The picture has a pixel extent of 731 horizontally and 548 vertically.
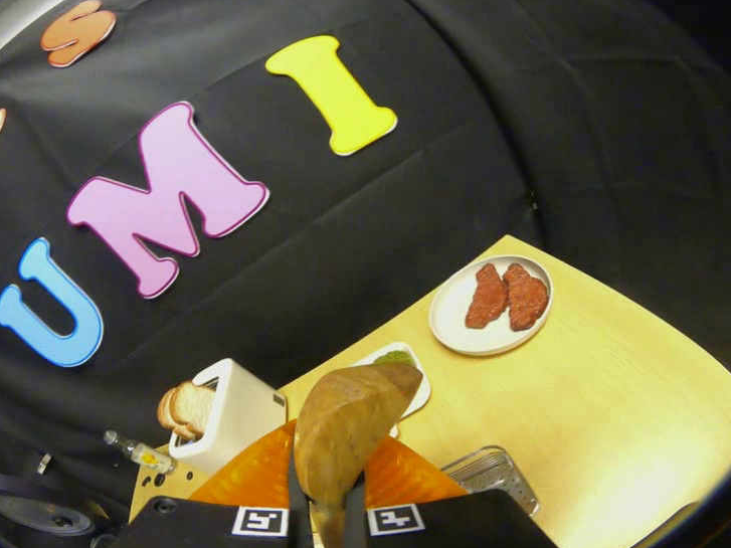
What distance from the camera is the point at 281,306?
66.3cm

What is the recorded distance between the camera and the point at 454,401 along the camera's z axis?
39.8 centimetres

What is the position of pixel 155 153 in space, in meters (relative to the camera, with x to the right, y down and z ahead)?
(-0.391, -0.268, 0.474)

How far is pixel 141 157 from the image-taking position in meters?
0.465

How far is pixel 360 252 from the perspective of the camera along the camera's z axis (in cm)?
69.1

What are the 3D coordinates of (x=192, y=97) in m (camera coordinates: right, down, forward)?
(-0.322, -0.399, 0.467)

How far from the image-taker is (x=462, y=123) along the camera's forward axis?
2.253ft

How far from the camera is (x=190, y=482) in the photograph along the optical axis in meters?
0.460

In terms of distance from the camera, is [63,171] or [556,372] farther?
[63,171]

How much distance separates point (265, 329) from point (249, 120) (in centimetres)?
50.0

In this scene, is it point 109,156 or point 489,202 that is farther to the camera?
point 489,202

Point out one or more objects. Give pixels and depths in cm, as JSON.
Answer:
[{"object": "wooden spoon", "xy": [345, 436], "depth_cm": 8.6}]

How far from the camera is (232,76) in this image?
48.4 centimetres

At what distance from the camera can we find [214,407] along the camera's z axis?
0.400 metres

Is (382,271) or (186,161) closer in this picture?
(186,161)

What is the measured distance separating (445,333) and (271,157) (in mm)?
479

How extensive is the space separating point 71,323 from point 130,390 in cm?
24.1

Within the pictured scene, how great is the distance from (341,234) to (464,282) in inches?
10.69
